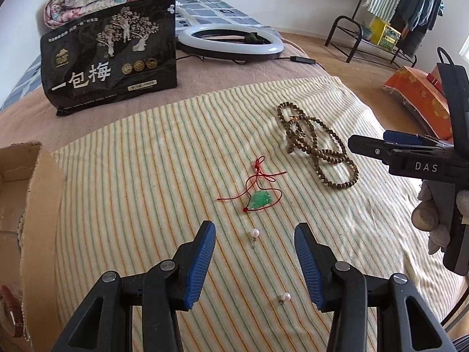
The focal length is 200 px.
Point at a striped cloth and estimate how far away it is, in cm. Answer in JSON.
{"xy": [149, 176], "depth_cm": 19.7}
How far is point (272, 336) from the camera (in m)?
0.14
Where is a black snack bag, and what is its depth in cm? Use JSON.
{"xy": [114, 54], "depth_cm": 20.5}
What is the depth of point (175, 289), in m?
0.06
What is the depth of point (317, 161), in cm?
24.8
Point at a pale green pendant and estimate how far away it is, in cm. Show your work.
Position in the image: (261, 198)
Opposite edges: (249, 203), (270, 194)
Size in pixels = √((270 - 249)² + (203 - 194)²) = 23 px
Real size ≈ 2.4 cm
Depth = focal length · real size / size in pixels = 200 · 2.4 / 23 = 20.9 cm
